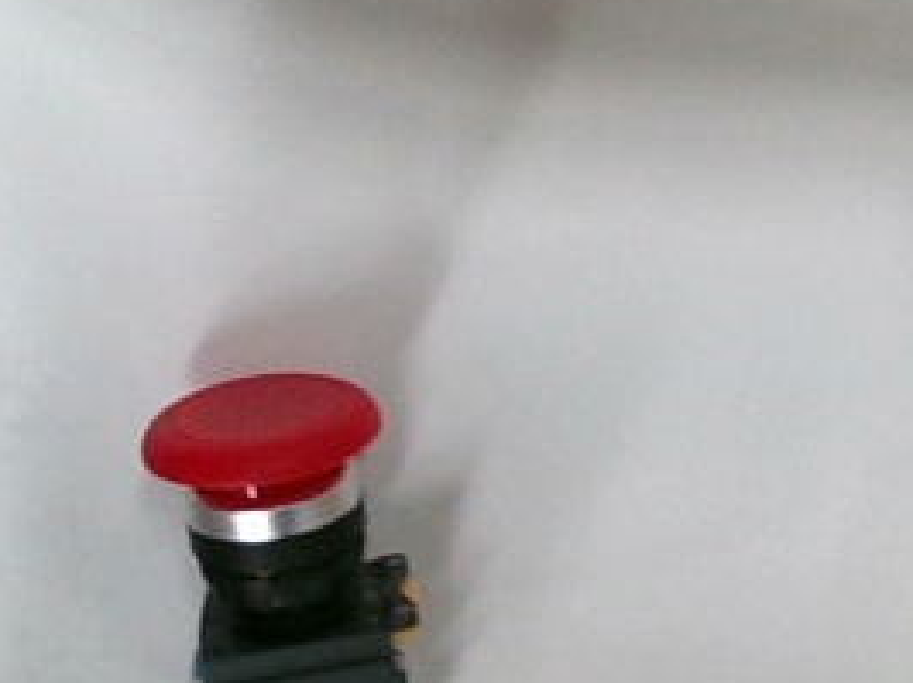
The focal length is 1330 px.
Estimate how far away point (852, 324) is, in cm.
24.5
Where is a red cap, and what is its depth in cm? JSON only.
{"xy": [259, 441], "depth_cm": 20.4}
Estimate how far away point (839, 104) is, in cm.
22.9
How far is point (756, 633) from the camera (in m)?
0.264
